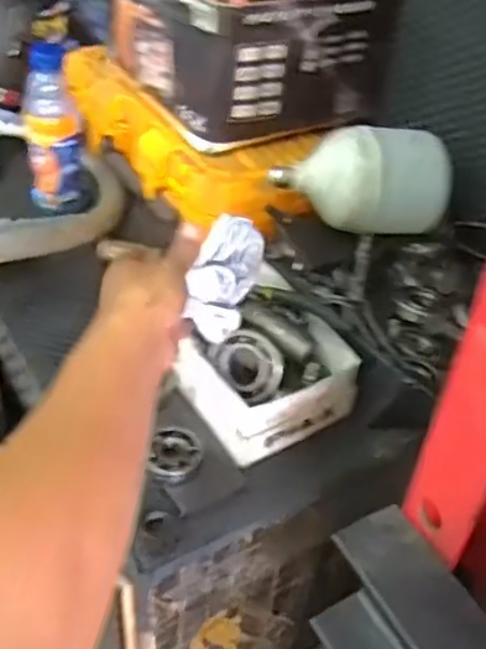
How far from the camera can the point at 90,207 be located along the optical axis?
0.99 meters

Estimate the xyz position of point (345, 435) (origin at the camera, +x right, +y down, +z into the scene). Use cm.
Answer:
(10.3, 11.0, 74.3)

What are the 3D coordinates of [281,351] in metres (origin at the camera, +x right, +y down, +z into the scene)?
(0.036, 0.024, 0.683)

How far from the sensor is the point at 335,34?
86.2cm

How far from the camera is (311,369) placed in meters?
0.70

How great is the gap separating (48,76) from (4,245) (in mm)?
207

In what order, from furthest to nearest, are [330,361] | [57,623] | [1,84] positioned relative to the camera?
1. [1,84]
2. [330,361]
3. [57,623]

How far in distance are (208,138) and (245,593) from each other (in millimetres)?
495

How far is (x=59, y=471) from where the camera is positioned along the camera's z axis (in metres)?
0.40

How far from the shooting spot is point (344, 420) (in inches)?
29.37

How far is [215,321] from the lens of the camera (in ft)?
2.16

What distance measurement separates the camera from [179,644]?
728 mm

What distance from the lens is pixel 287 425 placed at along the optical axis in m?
0.70

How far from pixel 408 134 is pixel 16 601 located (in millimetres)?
640

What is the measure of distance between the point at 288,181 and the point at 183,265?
28.8cm

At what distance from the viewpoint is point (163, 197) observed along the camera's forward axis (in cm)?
91.3

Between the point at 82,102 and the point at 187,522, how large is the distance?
2.105ft

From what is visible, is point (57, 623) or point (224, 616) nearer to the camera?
point (57, 623)

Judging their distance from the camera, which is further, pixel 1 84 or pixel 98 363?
pixel 1 84

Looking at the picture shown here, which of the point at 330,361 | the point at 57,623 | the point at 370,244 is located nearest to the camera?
the point at 57,623

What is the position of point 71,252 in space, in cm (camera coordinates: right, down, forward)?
(-20.6, -8.7, 88.9)

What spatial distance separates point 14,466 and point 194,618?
385 millimetres
